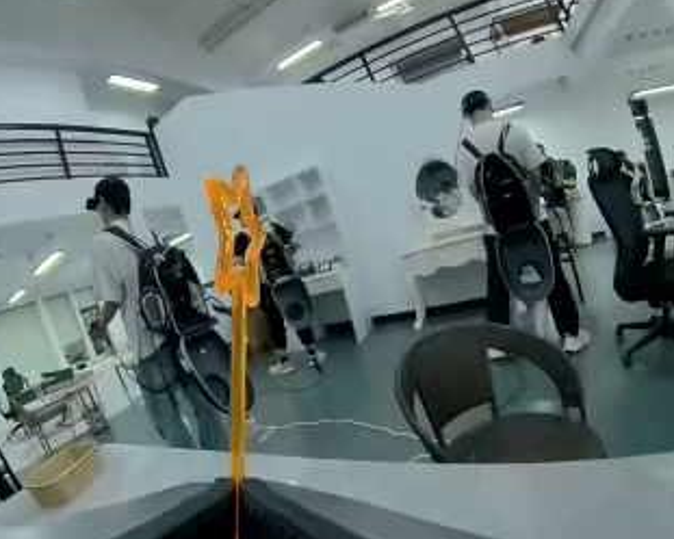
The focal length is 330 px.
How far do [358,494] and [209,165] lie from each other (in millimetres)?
4211

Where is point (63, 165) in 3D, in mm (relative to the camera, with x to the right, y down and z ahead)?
(-3039, -1368, 2921)

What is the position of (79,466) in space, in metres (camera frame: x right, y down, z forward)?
(-0.470, 0.370, 0.415)

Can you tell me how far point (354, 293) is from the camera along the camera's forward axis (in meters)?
3.49

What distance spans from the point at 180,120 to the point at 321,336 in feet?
11.12

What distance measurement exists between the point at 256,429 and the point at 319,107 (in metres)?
3.21

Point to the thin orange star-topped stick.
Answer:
[237,414]

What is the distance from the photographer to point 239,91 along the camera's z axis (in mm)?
3666

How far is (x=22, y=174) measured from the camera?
248.9 centimetres

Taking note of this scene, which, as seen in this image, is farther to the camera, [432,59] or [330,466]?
[432,59]

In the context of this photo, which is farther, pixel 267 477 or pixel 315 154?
pixel 315 154

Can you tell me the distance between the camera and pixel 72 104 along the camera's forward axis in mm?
3259

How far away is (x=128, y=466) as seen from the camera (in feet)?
1.56

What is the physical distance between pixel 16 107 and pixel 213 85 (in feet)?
10.79

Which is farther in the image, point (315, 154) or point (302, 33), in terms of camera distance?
point (302, 33)

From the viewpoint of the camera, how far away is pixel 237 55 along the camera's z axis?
536.7 centimetres

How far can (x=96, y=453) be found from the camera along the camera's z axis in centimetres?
47.3

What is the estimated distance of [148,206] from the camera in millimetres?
3765
